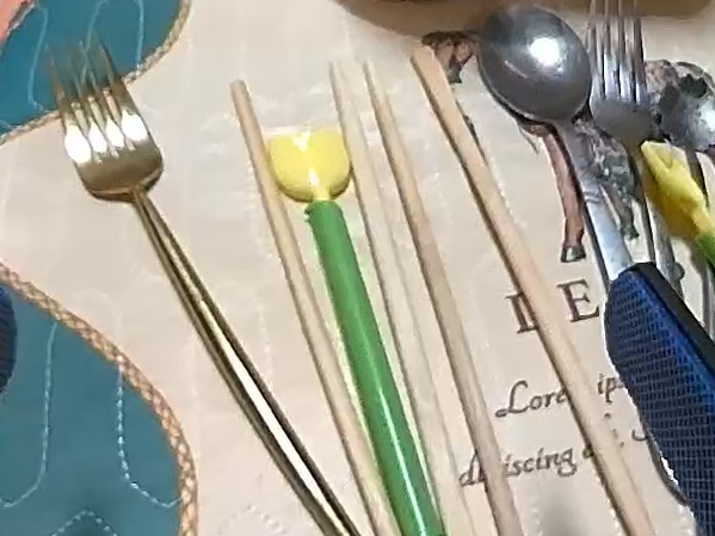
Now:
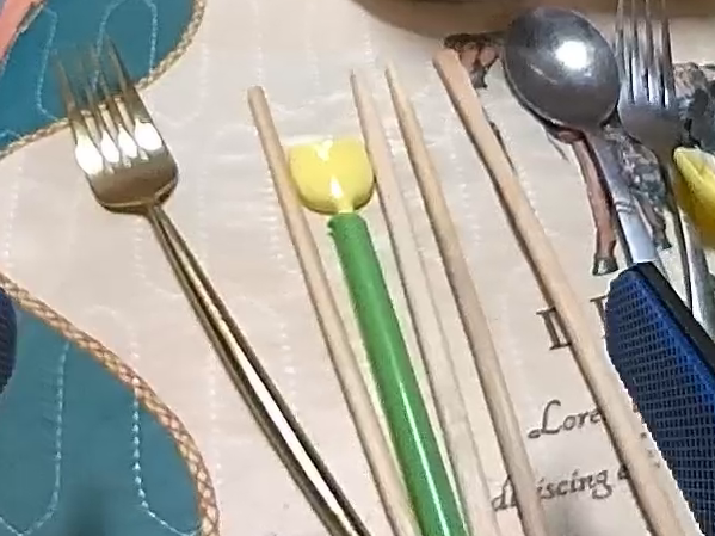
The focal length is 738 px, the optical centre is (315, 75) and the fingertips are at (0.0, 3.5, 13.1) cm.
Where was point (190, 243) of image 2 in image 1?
[174, 230]
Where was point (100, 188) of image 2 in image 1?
[89, 176]
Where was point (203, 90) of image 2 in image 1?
[188, 83]
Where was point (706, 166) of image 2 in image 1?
[674, 159]
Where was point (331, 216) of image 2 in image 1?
[308, 204]
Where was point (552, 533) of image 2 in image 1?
[517, 508]
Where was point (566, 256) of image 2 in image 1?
[535, 244]
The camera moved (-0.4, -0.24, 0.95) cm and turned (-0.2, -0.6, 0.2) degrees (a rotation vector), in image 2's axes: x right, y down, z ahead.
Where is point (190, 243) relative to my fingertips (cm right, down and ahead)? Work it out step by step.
Same point in image 1: (174, 230)
Lens distortion: small
Corrected for the turn = (174, 230) rotated by (0.2, 0.6, -0.2) degrees = (183, 227)
Shift in y = 227 − 243 = -16 px
Pixels from centre = 227 − 75 = 152 px
Depth = (focal length × move down − pixels from centre × move ahead) ÷ shift = (738 × (-0.24) − 152 × 0.95) ÷ (-16) = (-177.12 − 144.4) ÷ (-16) = -321.52 ÷ (-16) = 20.1 cm
Right of the camera ≈ -3.5 cm
Down from the camera ≈ 4.7 cm
Offset = (right, down, depth) − fingertips = (-3.5, 4.7, 20.1) − (0.0, 3.5, 13.1) = (-3.5, 1.2, 7.0) cm
Between the fingers? no
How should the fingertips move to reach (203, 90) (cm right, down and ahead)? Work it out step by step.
Same point in image 1: (188, 83)
Lens distortion: small
Corrected for the turn = (188, 83) rotated by (0.2, 0.6, -0.2) degrees = (196, 81)
Shift in y = 81 − 90 = -9 px, too small to triangulate
Estimated depth ≈ 24.1 cm
Right of the camera = (x − centre x) × depth ÷ focal length = (203 − 315) × 24.1 ÷ 738 = -3.7 cm
Down from the camera = (y − centre y) × depth ÷ focal length = (90 − 75) × 24.1 ÷ 738 = 0.5 cm
Offset = (right, down, depth) − fingertips = (-3.7, 0.5, 24.1) − (0.0, 3.5, 13.1) = (-3.7, -3.0, 11.0) cm
Between the fingers? no
